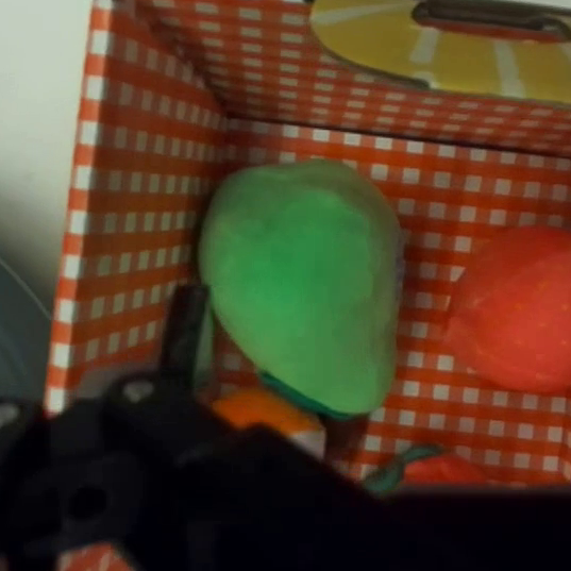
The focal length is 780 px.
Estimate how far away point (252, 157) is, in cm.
27.4
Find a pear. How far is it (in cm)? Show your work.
Position in the image: (300, 273)
Opposite edges: (289, 391), (310, 161)
Span in the image = √((310 - 289)² + (391 - 161)²) = 231 px
Physical span ≈ 6.9 cm
Depth = focal length · physical span / span in the image = 780 · 6.9 / 231 = 23.3 cm
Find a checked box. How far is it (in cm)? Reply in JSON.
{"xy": [148, 231], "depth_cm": 21.8}
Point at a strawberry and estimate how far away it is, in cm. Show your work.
Position in the image: (541, 309)
Opposite edges: (524, 390), (551, 229)
Span in the image = √((551 - 524)² + (390 - 229)²) = 163 px
Physical span ≈ 4.9 cm
Depth = focal length · physical span / span in the image = 780 · 4.9 / 163 = 23.4 cm
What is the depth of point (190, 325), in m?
0.136
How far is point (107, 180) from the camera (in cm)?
19.2
